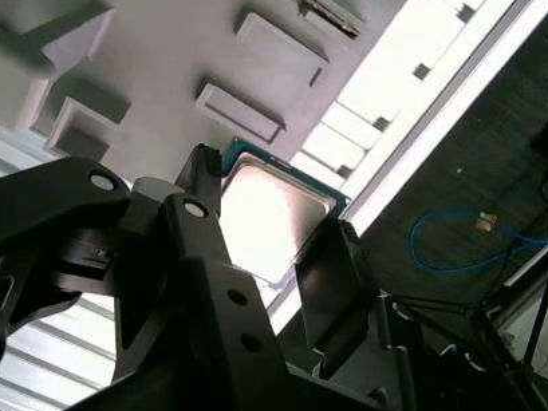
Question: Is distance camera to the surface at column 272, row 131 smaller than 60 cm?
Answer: yes

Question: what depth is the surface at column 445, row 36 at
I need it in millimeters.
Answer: approx. 337 mm

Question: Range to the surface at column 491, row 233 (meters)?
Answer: approx. 1.394 m

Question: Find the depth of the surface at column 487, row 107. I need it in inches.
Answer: approx. 49.1 in

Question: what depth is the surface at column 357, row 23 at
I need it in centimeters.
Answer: approx. 30.2 cm

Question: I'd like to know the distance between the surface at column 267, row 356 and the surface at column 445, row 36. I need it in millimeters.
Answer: approx. 306 mm

